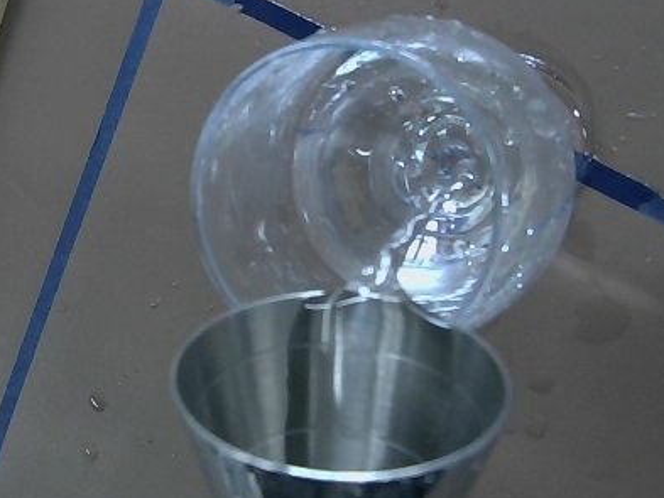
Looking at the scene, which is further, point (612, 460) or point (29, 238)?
point (29, 238)

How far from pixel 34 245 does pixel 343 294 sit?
10.79 inches

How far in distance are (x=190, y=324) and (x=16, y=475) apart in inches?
6.40

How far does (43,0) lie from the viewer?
1.301 feet

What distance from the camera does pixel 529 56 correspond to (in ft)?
1.051

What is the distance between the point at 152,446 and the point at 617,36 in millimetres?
302

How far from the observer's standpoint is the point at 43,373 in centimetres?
44.2

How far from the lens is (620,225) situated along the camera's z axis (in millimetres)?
321

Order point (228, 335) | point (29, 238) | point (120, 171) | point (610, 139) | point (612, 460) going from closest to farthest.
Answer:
point (228, 335) → point (610, 139) → point (612, 460) → point (120, 171) → point (29, 238)

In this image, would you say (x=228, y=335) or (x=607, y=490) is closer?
(x=228, y=335)

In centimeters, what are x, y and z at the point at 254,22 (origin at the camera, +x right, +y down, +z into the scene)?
(-3.6, -10.5, 35.9)

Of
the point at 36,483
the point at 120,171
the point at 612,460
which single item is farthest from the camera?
the point at 36,483

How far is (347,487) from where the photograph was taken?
16.4cm

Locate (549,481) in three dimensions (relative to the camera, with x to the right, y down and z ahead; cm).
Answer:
(9.2, 9.9, 35.1)

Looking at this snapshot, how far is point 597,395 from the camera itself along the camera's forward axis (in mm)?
337

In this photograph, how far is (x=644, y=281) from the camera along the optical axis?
32.2 centimetres

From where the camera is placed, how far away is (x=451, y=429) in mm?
204

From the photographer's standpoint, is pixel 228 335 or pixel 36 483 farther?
pixel 36 483

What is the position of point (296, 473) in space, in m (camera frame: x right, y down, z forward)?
(-0.007, 0.046, 0.164)

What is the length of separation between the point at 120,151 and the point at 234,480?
261 millimetres

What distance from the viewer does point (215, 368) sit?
0.204m

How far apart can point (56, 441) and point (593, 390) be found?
0.292 m

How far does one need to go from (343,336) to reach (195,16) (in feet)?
0.713
